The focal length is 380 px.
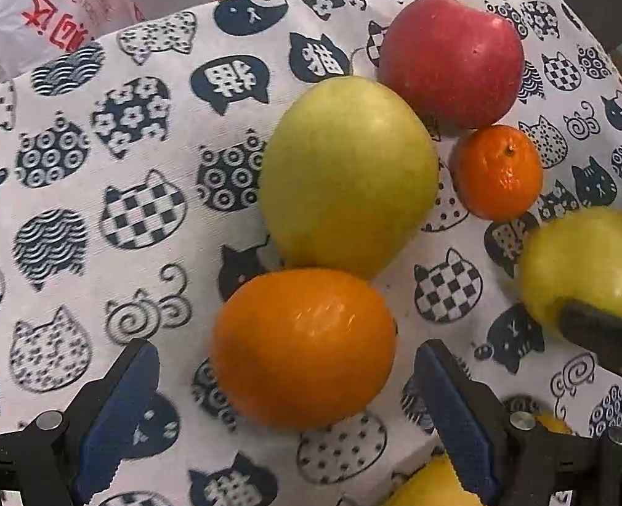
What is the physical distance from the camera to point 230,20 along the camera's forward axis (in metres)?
0.17

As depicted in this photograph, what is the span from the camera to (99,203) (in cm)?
15.1

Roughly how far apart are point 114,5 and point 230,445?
624 millimetres

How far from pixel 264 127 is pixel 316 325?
0.337 ft

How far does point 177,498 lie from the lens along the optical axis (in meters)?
0.13

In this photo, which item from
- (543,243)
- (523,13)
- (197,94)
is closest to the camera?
(543,243)

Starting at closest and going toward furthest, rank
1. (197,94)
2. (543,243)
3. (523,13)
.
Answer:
1. (543,243)
2. (197,94)
3. (523,13)

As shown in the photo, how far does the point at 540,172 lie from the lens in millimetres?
158

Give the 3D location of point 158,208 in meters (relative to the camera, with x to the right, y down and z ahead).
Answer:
(-0.068, -0.020, 0.158)

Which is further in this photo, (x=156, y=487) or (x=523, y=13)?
(x=523, y=13)

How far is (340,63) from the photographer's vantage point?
180mm

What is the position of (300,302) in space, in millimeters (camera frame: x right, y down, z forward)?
(-3, 15, 110)

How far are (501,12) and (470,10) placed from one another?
0.12m

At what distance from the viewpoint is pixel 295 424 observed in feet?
0.37

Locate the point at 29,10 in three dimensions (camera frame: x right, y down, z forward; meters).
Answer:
(-0.379, -0.330, 0.327)

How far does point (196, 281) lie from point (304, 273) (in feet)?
0.20

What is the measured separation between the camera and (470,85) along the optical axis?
14.1 cm

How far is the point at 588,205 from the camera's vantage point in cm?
20.0

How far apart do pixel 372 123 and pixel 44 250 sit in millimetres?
150

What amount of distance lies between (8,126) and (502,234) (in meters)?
0.27

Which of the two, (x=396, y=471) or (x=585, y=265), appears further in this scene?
(x=396, y=471)

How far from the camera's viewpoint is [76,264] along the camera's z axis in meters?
0.14
